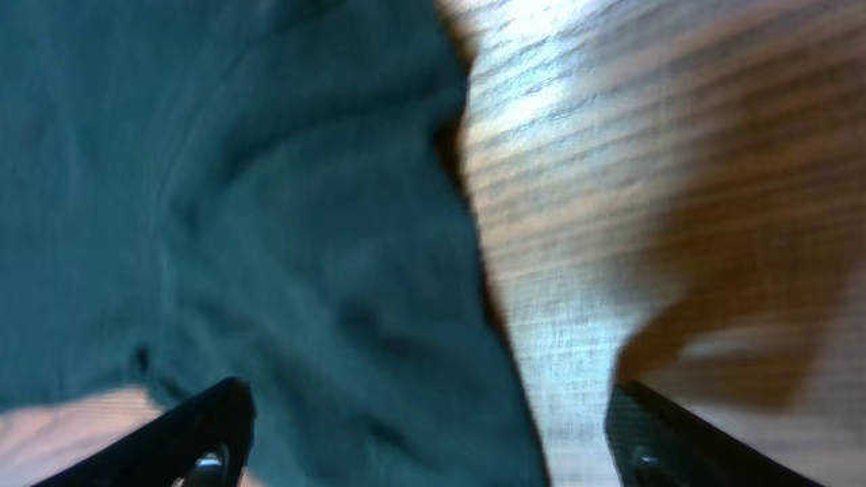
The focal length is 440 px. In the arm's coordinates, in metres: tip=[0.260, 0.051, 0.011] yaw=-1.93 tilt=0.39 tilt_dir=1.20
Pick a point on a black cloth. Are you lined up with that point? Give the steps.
Black cloth: at (238, 241)
Going straight down, the gripper lands at: (458, 349)
Gap right in the image ≈ -0.069 m
Gap up in the image ≈ 0.017 m
Image right, in the arm's axes = (cos(yaw), sin(yaw)) = (cos(-1.93), sin(-1.93)) = (-0.352, -0.936)
Image up, in the arm's axes = (-sin(yaw), cos(yaw)) = (0.936, -0.352)
Move = gap right · image right + gap up · image up = -0.069 · (-0.352, -0.936) + 0.017 · (0.936, -0.352) = (0.040, 0.059) m
New position = tip + move = (0.260, 0.051) + (0.040, 0.059) = (0.300, 0.110) m
Distance to move = √(0.040² + 0.059²) = 0.071 m
Lined up (within 0.02 m)? 0.071 ≥ 0.02, so no
